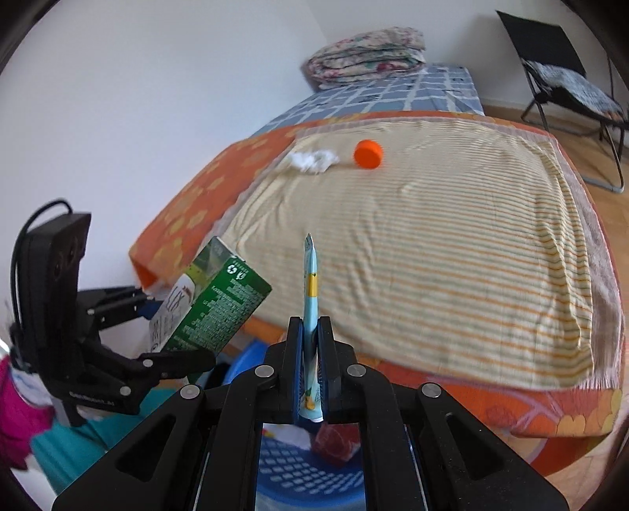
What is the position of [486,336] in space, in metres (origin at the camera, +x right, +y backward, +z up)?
(0.154, -0.163, -0.066)

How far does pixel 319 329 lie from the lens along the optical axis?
10.5 centimetres

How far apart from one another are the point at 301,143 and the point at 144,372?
1.804 ft

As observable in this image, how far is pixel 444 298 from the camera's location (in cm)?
20.1

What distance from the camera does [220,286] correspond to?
0.479 feet

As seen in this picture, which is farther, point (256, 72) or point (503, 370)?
point (256, 72)

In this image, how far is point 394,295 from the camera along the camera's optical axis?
0.732ft

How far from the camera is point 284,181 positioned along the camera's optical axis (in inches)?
17.41

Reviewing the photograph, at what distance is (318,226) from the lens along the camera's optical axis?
0.32 m

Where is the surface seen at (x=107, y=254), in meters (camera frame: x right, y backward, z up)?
(-0.722, -0.646, 0.024)

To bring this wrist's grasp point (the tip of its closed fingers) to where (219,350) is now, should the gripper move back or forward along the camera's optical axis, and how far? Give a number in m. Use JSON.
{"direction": "forward", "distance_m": 0.028}

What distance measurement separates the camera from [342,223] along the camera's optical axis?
1.021ft

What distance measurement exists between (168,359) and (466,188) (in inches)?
14.63

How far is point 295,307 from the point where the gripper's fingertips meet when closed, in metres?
0.13

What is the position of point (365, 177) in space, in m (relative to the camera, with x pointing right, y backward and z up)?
(0.087, -0.357, 0.132)

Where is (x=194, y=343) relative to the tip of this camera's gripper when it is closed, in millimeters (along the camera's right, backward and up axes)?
(-80, -17, -20)

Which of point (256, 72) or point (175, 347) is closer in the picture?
point (175, 347)

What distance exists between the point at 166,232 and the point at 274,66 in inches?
44.37

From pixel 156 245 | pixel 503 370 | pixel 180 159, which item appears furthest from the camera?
pixel 180 159

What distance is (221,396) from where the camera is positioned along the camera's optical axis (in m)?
0.07

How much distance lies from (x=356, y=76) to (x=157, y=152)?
1172mm

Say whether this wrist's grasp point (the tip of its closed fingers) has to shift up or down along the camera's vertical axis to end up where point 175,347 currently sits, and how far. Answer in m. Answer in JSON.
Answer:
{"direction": "down", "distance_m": 0.023}

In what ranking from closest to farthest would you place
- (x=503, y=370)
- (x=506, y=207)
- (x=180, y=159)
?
(x=503, y=370)
(x=506, y=207)
(x=180, y=159)

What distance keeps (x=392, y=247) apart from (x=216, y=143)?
0.97 m

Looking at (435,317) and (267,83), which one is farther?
(267,83)

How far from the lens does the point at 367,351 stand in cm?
20.1

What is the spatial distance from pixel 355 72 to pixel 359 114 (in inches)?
33.99
